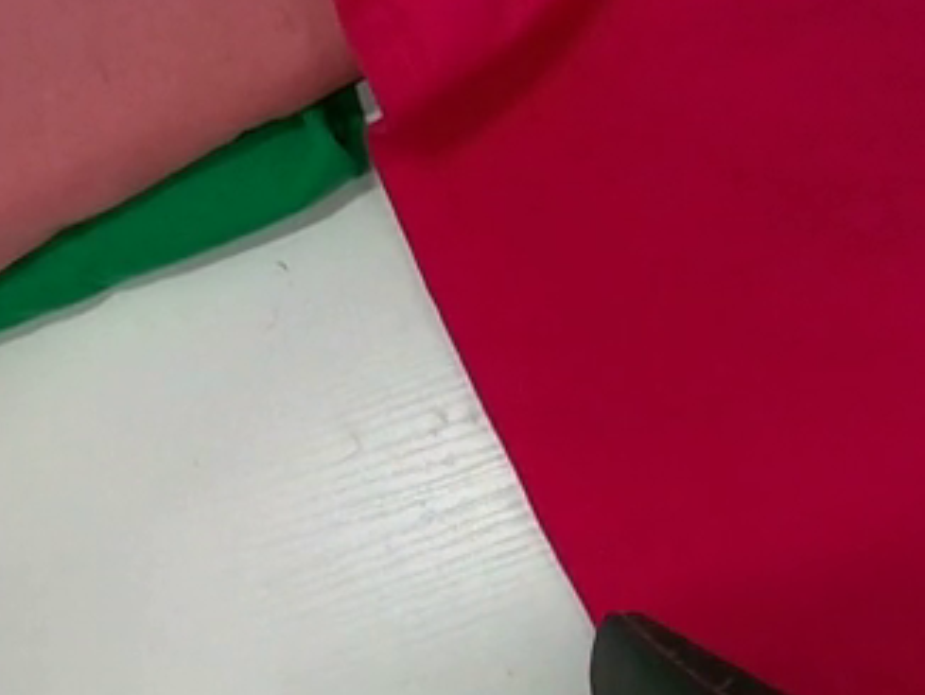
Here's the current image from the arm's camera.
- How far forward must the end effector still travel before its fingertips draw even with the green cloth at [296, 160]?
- Looks like 22.4 centimetres.
